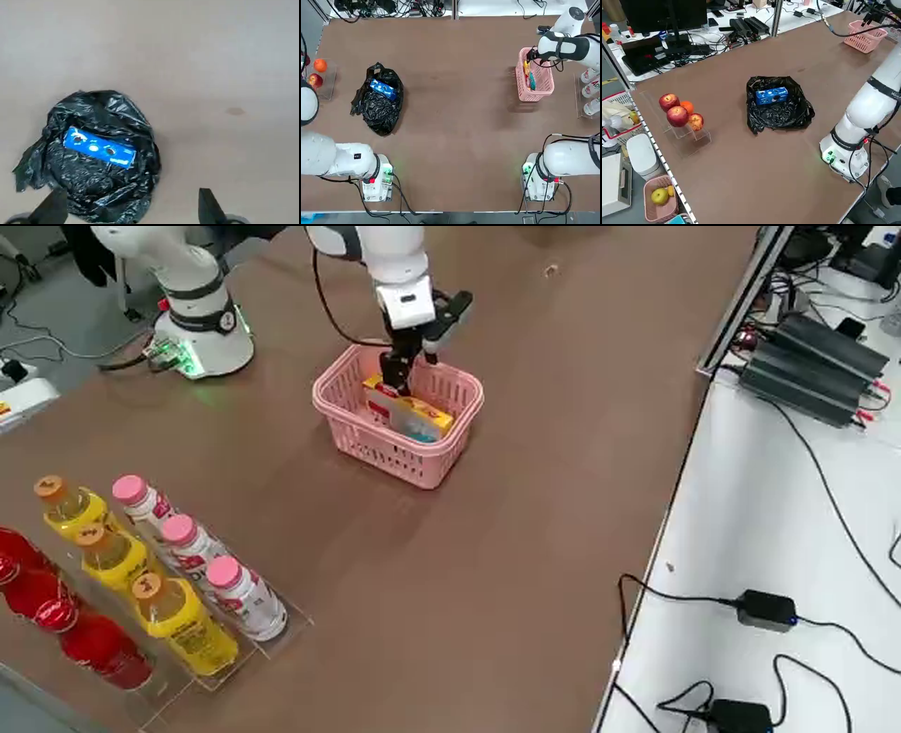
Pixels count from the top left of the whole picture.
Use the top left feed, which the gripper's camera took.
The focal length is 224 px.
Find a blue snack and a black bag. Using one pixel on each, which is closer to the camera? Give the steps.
Blue snack: at (99, 148), depth ≈ 56.0 cm
Black bag: at (105, 182), depth ≈ 63.9 cm
Comparison: 56.0 < 63.9
Closer to the camera: blue snack
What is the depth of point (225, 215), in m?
0.106
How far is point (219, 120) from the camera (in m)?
0.642
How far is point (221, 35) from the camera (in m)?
0.594
